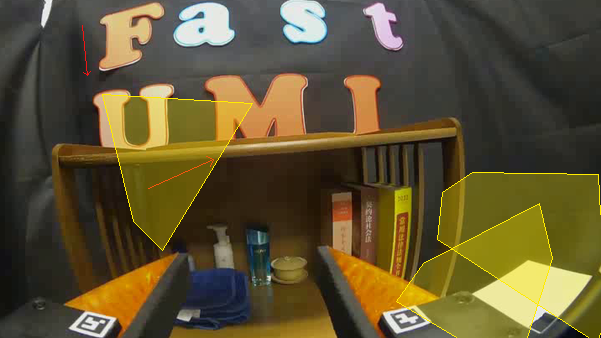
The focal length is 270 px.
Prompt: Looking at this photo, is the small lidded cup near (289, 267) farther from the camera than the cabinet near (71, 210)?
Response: yes

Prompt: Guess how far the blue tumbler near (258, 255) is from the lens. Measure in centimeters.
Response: approx. 59.9 cm

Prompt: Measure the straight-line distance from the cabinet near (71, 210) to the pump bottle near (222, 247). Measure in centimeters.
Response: approx. 39.3 cm

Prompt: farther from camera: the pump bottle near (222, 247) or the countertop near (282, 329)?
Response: the pump bottle

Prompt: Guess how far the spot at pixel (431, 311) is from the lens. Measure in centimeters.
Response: approx. 7.6 cm

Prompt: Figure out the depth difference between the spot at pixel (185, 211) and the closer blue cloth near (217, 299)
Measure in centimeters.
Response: approx. 16.3 cm

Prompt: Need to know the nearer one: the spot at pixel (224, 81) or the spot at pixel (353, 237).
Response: the spot at pixel (353, 237)

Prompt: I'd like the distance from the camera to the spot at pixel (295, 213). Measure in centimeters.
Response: approx. 67.2 cm

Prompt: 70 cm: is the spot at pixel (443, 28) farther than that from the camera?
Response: yes

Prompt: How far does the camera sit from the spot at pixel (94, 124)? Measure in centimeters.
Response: approx. 74.1 cm

